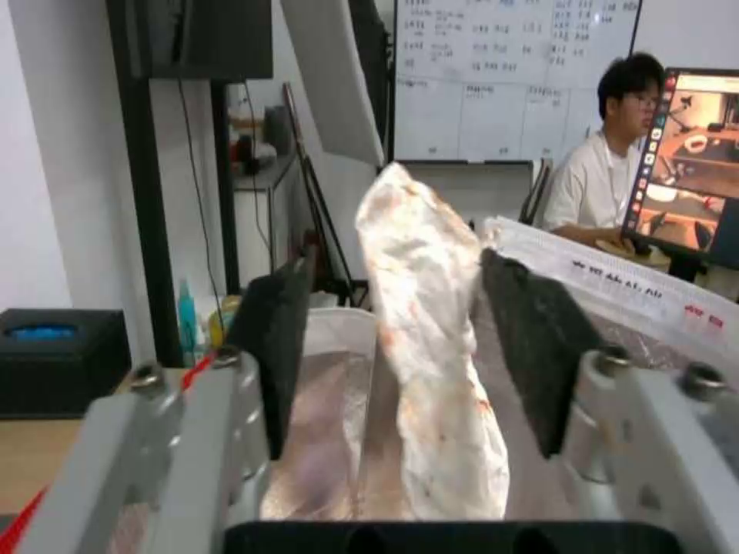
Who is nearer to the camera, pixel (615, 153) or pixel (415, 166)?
Pixel (615, 153)
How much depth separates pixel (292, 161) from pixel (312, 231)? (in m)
0.47 m
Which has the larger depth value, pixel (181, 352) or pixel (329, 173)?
Pixel (329, 173)
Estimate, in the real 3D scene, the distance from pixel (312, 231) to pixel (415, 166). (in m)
0.88 m
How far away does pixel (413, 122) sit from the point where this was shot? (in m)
2.65 m
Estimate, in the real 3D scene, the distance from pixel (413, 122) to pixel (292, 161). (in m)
0.88 m
